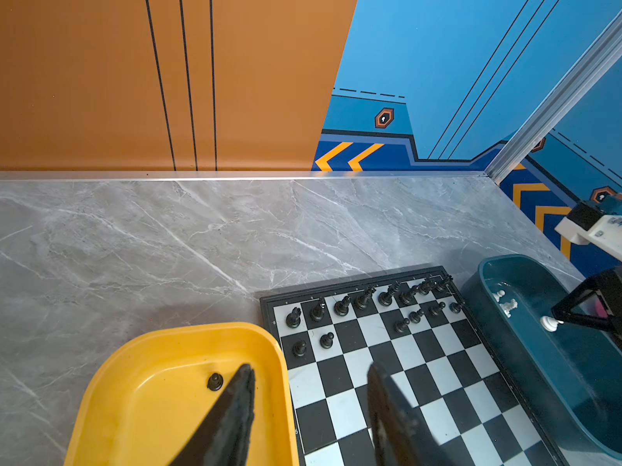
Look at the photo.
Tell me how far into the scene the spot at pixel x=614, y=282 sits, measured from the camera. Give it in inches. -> roughly 10.9 inches
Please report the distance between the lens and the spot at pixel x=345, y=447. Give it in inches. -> roughly 10.5 inches
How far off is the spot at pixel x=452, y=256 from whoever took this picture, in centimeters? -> roughly 50.5 centimeters
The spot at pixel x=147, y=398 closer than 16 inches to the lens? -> yes
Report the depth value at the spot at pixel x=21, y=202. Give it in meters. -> roughly 0.360 meters
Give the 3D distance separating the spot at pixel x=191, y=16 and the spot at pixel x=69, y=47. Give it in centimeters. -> roughly 15.4 centimeters
